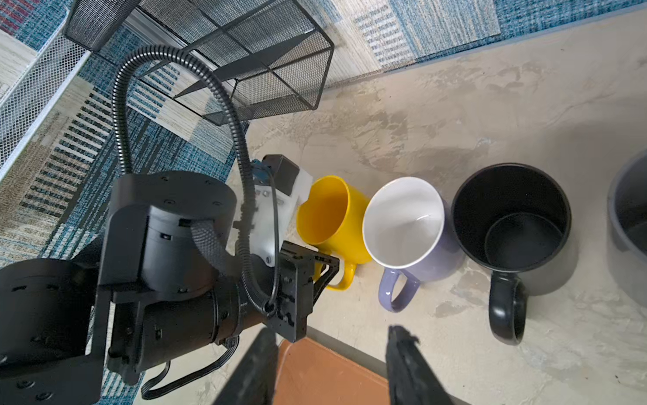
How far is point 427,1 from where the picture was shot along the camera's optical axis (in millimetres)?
394

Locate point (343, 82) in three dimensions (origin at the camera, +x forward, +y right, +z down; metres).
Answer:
(0.594, 0.042, -0.234)

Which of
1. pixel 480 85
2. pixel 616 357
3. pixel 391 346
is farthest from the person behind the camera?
pixel 480 85

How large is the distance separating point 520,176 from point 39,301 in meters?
0.337

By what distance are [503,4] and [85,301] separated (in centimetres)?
52.1

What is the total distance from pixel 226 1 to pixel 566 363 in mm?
652

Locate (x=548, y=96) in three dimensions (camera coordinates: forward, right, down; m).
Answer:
(0.320, 0.257, -0.113)

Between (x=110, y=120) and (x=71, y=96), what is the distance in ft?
0.234

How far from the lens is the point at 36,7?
20.89 inches

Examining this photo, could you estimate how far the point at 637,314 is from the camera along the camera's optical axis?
0.226 meters

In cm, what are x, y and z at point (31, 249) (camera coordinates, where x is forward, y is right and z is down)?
(56.0, -53.1, 7.8)

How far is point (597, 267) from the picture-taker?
0.248 meters

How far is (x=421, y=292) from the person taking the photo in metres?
0.338

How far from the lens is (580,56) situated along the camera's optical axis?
31.1 centimetres

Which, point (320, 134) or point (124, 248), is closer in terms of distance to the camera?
point (124, 248)

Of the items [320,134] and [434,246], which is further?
[320,134]

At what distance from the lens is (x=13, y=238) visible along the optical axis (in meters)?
0.542

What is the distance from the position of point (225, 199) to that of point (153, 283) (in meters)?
0.062

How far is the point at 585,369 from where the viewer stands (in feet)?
0.773

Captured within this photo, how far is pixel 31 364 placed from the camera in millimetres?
163

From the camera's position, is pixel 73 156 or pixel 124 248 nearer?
pixel 124 248

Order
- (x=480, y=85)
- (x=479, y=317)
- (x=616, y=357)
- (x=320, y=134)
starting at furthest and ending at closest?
(x=320, y=134) → (x=480, y=85) → (x=479, y=317) → (x=616, y=357)

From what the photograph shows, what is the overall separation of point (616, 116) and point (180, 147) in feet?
2.570
